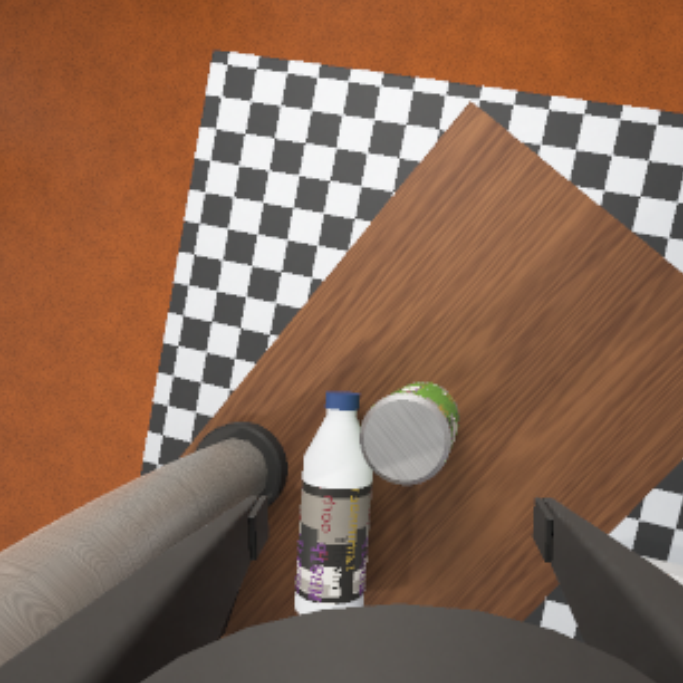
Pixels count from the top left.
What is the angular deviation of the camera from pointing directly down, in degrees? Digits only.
15
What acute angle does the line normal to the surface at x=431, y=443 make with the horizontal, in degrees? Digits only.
89
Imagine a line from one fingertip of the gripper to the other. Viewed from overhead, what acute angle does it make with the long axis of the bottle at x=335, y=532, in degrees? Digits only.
86
